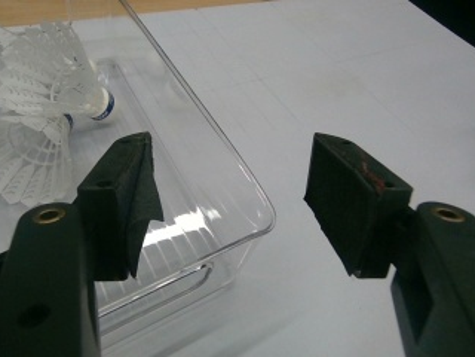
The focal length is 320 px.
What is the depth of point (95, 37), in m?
0.344
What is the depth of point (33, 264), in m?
0.061
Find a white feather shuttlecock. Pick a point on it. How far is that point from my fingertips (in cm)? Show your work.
Where the fingertips would meet: at (229, 164), depth: about 10.8 cm
White feather shuttlecock: at (49, 92), depth: about 23.2 cm
Forward = object depth - fingertip depth = 23.2 - 10.8 = 12.4 cm
Right of the fingertips: about -12.5 cm
Down from the fingertips: about -5.7 cm
Straight-line distance = sqrt(forward^2 + right^2 + down^2) = sqrt(12.4^2 + (-12.5)^2 + (-5.7)^2) = 18.5 cm
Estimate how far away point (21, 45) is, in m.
0.215
